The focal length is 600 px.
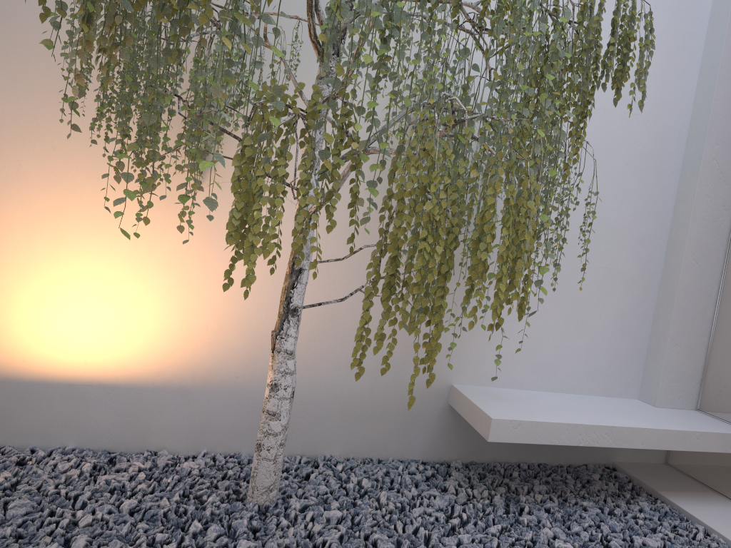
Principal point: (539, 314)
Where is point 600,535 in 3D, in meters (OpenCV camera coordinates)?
(0.29, 0.92, 2.50)

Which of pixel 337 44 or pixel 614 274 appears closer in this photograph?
pixel 337 44

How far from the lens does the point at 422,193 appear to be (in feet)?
4.83

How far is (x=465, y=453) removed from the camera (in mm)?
3233

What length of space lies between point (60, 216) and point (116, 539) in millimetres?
1393

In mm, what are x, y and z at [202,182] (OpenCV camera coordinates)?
(-1465, -579, 2628)

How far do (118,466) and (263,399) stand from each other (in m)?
0.60

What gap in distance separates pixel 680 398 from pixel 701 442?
21.7 inches

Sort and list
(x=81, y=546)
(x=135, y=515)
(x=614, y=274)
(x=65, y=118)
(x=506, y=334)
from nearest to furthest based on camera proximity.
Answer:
(x=81, y=546) < (x=135, y=515) < (x=65, y=118) < (x=506, y=334) < (x=614, y=274)

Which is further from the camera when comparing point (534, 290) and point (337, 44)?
point (534, 290)

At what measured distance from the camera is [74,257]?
249cm

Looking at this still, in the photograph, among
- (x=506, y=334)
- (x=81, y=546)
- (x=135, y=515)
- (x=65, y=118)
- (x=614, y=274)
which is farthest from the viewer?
(x=614, y=274)

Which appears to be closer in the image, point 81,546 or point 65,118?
point 81,546

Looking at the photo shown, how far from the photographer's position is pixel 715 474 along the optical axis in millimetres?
3330

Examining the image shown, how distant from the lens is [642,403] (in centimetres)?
350

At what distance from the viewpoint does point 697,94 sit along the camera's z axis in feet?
11.5

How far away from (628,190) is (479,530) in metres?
2.02

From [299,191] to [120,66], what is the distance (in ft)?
3.38

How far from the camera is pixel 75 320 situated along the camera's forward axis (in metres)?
2.51

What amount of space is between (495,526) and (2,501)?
1693 mm

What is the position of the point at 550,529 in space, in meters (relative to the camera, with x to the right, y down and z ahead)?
(0.08, 0.90, 2.51)

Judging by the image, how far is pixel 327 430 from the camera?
2947mm

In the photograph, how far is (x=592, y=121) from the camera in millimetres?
3300
